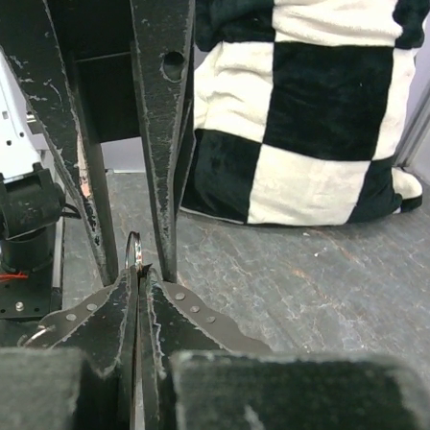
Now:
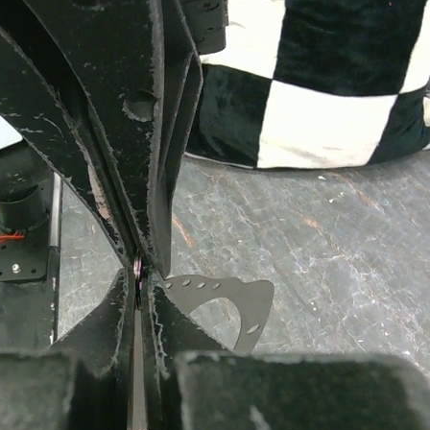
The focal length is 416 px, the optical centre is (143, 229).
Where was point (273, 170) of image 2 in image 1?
[261, 226]
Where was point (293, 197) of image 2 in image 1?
[281, 250]
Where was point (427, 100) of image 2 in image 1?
[394, 170]
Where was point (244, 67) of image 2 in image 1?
[236, 132]
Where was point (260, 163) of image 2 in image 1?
[250, 219]
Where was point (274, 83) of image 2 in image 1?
[263, 146]
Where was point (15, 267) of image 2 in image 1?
[19, 305]
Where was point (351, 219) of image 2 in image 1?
[336, 271]
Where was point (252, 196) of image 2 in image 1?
[244, 248]
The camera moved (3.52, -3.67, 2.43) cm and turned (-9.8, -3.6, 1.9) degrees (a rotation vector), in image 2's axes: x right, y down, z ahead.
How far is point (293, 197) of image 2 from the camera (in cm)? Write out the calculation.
In image 1: (281, 250)
Lens distortion: small
Corrected for the turn = (281, 250) rotated by (9.8, 3.6, -1.9) degrees = (311, 173)
Parallax in y = 173 - 197 = -24 px
Pixels from centre = 173 - 229 = -56 px
Depth = (focal length * move down - pixels from centre * move ahead) / parallax = (416 * (-3.67) - (-56) * 2.43) / (-24) = (-1526.72 - (-136.08)) / (-24) = -1390.64 / (-24) = 57.9 cm
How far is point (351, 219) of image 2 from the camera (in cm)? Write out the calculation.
In image 1: (336, 271)
Lens distortion: small
Corrected for the turn = (336, 271) rotated by (9.8, 3.6, -1.9) degrees = (369, 193)
Parallax in y = 193 - 219 = -26 px
Pixels from centre = 193 - 229 = -36 px
Depth = (focal length * move down - pixels from centre * move ahead) / parallax = (416 * (-3.67) - (-36) * 2.43) / (-26) = (-1526.72 - (-87.48)) / (-26) = -1439.24 / (-26) = 55.4 cm
